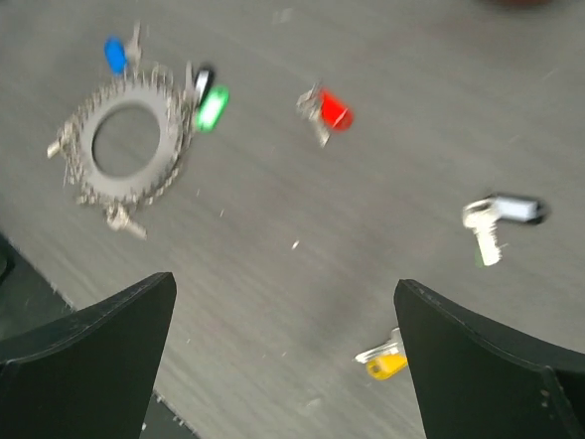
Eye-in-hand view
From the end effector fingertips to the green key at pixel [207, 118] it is 29.3 cm.
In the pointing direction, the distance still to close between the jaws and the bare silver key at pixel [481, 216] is 13.6 cm.
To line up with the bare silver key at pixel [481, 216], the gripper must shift right.
